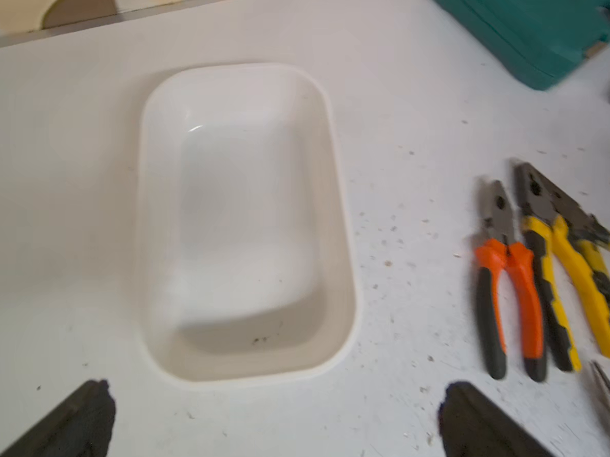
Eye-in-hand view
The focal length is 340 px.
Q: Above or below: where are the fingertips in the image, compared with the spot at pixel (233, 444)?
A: Above
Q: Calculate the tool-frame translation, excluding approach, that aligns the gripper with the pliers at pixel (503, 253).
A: Right 19.9 cm, then down 8.5 cm
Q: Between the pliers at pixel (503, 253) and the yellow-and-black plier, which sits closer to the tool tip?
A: The pliers
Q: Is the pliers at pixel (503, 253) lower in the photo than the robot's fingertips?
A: No
